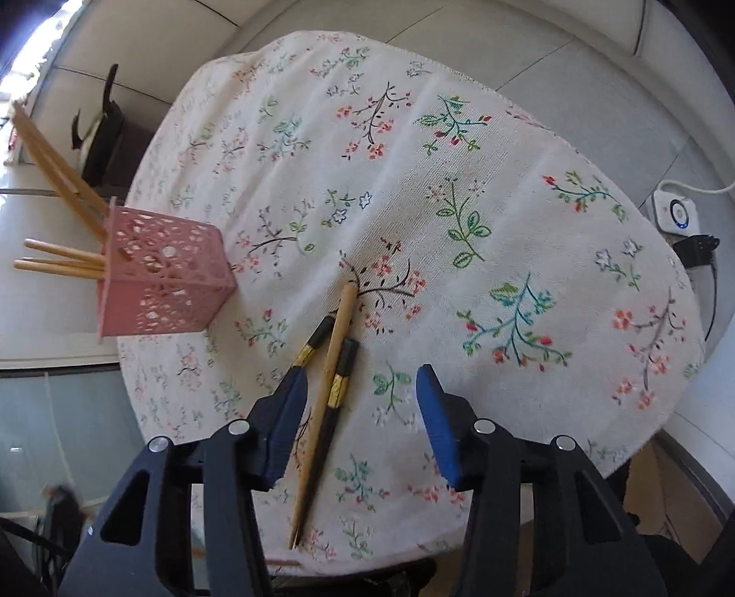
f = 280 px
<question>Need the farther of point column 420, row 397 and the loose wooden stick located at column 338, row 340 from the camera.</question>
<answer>The loose wooden stick located at column 338, row 340 is the more distant one.</answer>
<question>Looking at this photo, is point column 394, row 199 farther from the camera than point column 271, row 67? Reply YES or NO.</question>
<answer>NO</answer>
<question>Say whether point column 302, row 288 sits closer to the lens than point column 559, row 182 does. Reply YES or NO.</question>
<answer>NO</answer>
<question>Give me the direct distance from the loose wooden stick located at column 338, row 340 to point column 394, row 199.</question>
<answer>Just about 8.3 centimetres.</answer>
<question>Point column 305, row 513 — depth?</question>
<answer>I'd say 17.3 centimetres.</answer>
